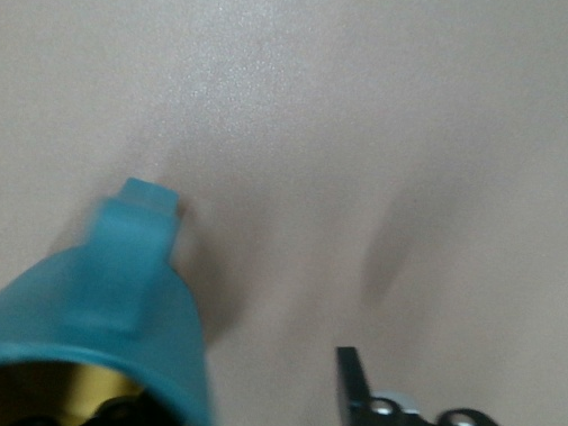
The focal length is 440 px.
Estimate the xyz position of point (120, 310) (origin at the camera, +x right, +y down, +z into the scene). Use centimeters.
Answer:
(-4.4, 2.6, 11.7)

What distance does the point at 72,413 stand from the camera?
18.4cm

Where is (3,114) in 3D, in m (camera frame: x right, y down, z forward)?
(-0.111, -0.039, 0.172)

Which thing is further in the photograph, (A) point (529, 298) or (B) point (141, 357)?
(A) point (529, 298)

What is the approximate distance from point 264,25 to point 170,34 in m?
0.037

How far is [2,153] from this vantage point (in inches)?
6.86

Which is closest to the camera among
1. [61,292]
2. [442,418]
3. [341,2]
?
[442,418]

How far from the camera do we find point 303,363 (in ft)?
0.623

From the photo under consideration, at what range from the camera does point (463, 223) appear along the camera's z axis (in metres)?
0.183

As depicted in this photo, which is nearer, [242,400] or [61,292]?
[61,292]

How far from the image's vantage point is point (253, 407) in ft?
0.630

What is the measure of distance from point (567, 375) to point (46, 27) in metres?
0.266

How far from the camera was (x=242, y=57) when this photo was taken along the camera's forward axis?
171mm

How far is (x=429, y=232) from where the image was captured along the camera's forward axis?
183 millimetres

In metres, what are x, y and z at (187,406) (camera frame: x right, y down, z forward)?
(-0.029, 0.058, 0.130)

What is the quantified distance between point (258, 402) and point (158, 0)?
0.172 meters

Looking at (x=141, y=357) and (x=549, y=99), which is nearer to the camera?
(x=141, y=357)

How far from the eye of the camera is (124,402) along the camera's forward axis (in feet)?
0.386

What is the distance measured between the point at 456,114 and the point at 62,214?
0.545ft

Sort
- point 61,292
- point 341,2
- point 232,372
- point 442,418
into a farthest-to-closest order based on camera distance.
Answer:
point 232,372 > point 341,2 > point 61,292 > point 442,418

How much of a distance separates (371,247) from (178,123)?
0.310 feet

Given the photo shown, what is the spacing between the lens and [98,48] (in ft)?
0.556

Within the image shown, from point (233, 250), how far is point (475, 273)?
10.4 centimetres
